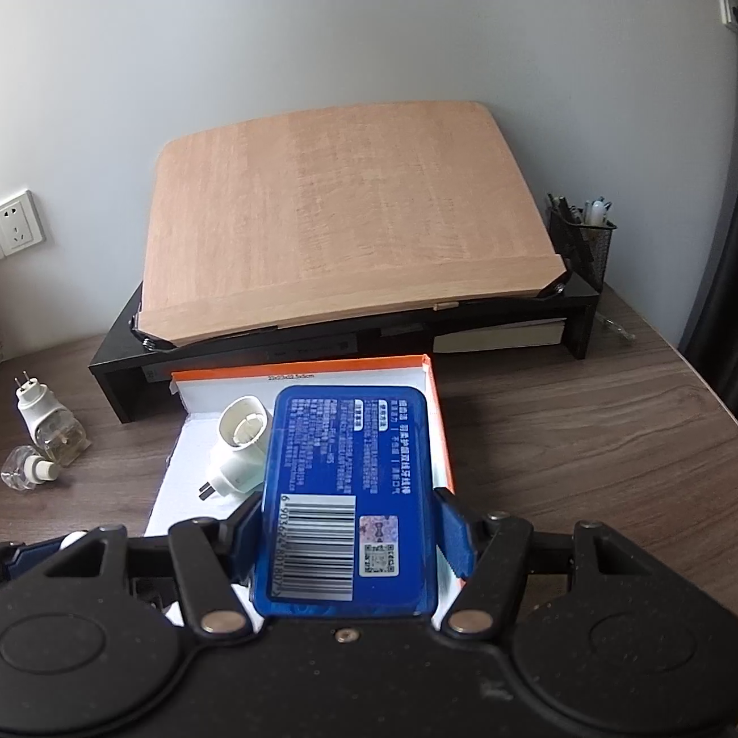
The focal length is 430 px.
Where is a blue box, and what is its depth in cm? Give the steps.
Position in the image: (345, 483)
Edge pixels: (262, 501), (436, 500)
Span in the image = sqrt((436 - 262)^2 + (501 - 500)^2) = 174 px
Actual span ≈ 5.3 cm
Depth = focal length * actual span / span in the image = 430 * 5.3 / 174 = 13.1 cm
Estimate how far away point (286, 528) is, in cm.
12.0
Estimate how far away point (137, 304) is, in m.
0.432
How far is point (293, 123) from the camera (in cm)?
40.3
